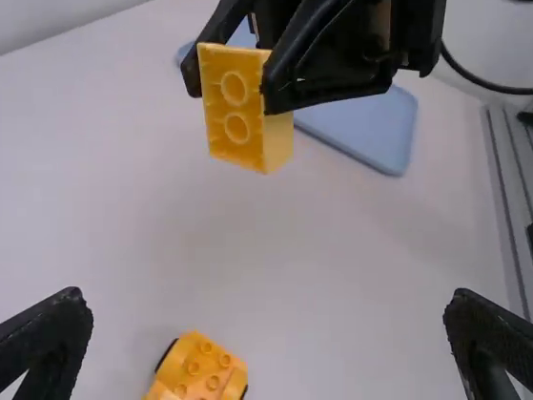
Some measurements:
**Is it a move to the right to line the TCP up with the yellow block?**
No.

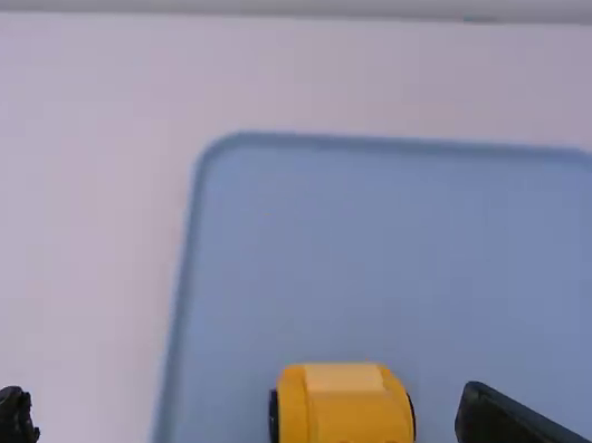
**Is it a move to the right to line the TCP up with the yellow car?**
Yes.

